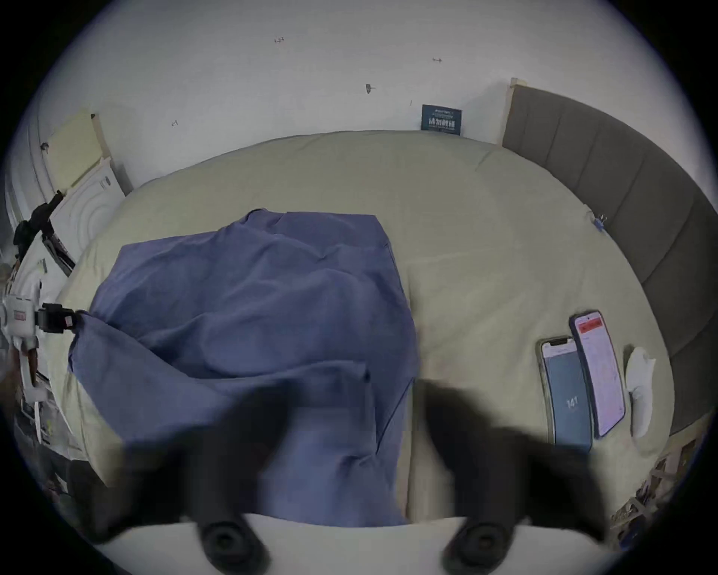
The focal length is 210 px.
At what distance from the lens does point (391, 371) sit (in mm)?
186

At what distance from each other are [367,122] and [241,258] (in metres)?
0.809

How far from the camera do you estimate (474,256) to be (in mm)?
243

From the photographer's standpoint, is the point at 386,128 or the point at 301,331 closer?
the point at 301,331

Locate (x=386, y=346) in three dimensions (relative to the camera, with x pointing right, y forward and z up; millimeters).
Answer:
(26, 201, -56)

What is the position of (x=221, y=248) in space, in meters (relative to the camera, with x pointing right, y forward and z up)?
(-0.212, 0.280, 0.060)

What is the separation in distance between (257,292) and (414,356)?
0.614 feet

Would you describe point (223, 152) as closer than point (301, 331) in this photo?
No

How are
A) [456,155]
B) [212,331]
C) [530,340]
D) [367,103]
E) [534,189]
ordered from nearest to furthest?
1. [530,340]
2. [212,331]
3. [534,189]
4. [456,155]
5. [367,103]

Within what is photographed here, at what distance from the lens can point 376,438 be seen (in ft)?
0.494

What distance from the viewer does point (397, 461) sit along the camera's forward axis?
0.447ft

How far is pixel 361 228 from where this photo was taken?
266 mm

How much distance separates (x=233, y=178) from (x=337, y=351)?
54.8cm

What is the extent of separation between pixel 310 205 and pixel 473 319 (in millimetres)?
289

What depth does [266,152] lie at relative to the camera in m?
0.584

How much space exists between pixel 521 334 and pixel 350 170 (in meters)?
0.426

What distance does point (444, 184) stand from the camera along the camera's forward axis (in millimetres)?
356

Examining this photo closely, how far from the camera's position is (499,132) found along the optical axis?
63.0 cm

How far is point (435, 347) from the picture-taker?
183mm

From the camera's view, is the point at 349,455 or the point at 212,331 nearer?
the point at 349,455

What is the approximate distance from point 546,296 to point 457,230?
153mm

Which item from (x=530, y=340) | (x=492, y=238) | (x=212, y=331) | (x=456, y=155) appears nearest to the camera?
(x=530, y=340)

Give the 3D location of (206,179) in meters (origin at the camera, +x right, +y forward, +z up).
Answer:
(-0.489, 0.507, 0.348)
